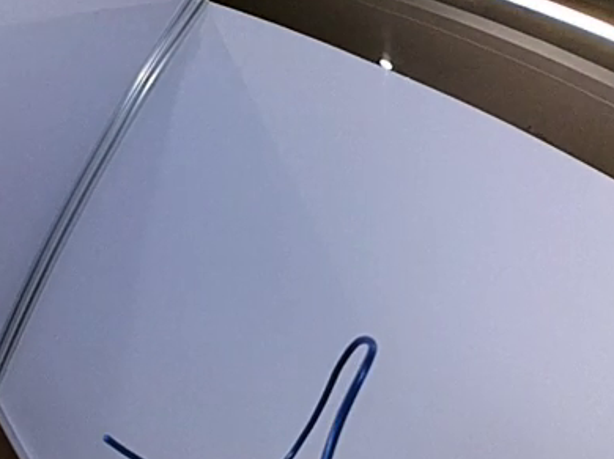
> Relative to the camera, is pixel x=114, y=91 farther off than pixel x=366, y=126?
yep
> Distance of pixel x=243, y=30 relative to pixel x=366, y=126 in cm? Roughly is fine. Say it as you would aloud.
thirty-two centimetres
> From where this photo was taken, how far away is pixel x=443, y=65 in cm? Roughly is fine. Say it as you would aloud.
two hundred seventy-six centimetres
> Looking at this photo, what's the depth of pixel x=310, y=173 in cm? Roughly is fine. Say it as you would aloud.
seventy-five centimetres
